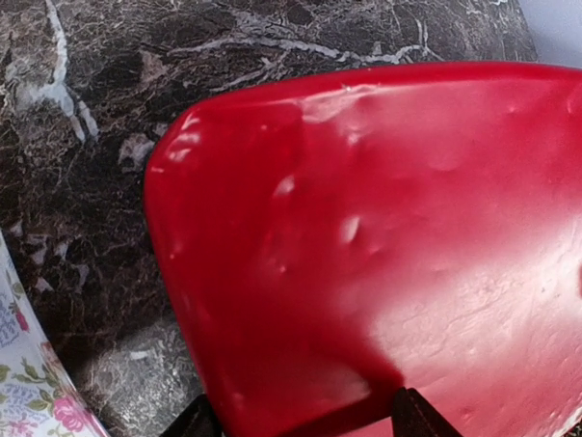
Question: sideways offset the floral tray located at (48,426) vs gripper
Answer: 0.106 meters to the left

